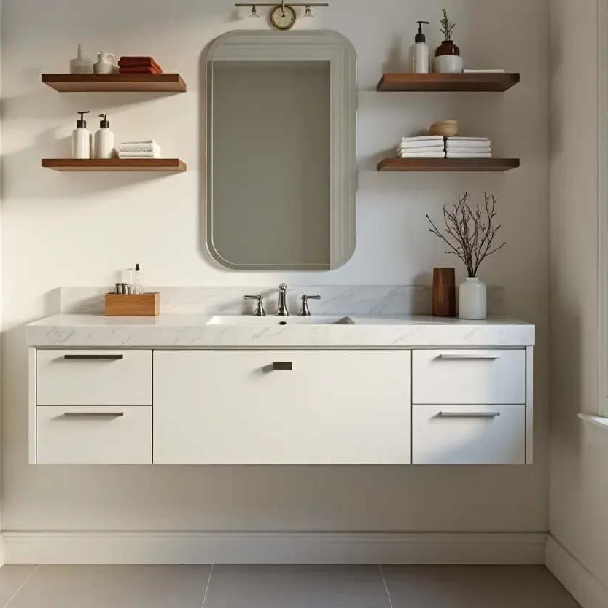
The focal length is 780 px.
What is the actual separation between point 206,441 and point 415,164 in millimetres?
1268

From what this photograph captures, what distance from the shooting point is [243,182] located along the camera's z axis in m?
3.13

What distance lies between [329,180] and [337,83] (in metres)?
0.39

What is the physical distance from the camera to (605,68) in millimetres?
2548

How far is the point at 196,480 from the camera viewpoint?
10.4ft

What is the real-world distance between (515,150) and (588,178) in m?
0.47

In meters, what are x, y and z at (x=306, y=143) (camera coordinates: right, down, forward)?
(0.01, -0.64, 3.13)

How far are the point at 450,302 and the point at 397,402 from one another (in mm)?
546

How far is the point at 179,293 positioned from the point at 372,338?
0.87 m

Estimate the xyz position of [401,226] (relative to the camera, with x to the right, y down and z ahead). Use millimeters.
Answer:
(392, -313, 3158)

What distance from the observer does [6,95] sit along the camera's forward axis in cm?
310

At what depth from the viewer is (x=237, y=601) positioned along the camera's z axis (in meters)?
2.79

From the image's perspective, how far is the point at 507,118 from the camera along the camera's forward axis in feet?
10.2

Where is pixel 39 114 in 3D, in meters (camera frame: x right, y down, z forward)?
(-1.06, -0.76, 3.11)

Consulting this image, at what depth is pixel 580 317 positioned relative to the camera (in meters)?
2.82

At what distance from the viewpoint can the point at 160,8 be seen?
10.2 ft

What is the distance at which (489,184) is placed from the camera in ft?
10.3

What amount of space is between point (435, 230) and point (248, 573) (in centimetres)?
153
